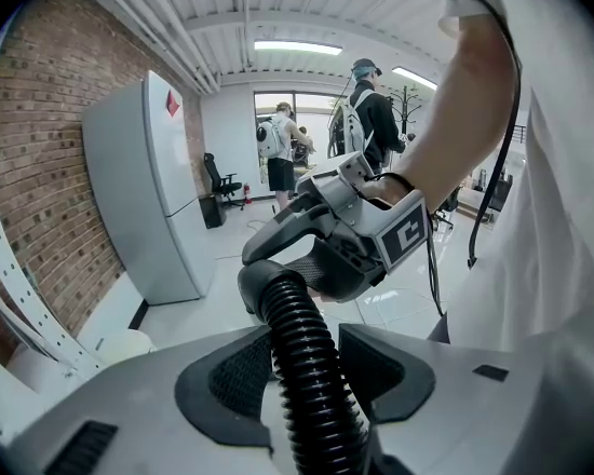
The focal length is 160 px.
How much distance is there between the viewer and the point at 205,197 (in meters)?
2.238

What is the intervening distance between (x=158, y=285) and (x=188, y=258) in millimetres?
363

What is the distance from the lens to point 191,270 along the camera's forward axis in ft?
3.285

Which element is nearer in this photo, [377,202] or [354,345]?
[354,345]

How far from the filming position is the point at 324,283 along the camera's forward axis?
191 millimetres

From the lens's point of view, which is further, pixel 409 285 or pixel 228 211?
pixel 228 211

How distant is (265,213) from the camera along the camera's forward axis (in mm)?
2883

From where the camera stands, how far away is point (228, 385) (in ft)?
0.194

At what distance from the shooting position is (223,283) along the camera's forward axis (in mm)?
1281

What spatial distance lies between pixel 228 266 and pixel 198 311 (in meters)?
0.562

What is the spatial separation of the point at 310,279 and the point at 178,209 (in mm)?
1084

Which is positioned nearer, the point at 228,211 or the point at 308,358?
the point at 308,358

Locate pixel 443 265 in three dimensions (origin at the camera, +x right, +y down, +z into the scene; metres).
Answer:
(1.527, 0.271, 1.333)

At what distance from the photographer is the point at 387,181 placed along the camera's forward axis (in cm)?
17.9

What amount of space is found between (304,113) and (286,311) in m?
4.571

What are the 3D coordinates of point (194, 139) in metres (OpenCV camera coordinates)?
(-1.902, -1.840, 2.539)

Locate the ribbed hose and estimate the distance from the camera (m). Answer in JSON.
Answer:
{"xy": [305, 371], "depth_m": 0.084}

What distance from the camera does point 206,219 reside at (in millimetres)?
2348
